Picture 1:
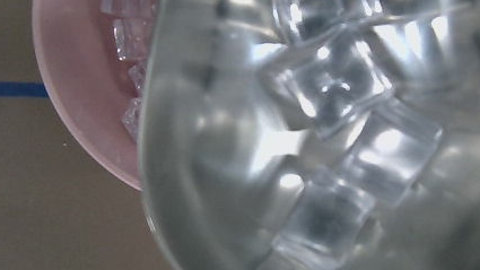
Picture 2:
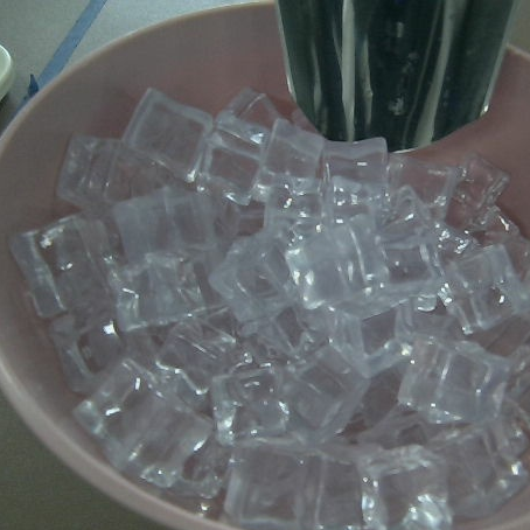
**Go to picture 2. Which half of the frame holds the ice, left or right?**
Left.

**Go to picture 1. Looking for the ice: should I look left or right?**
Right.

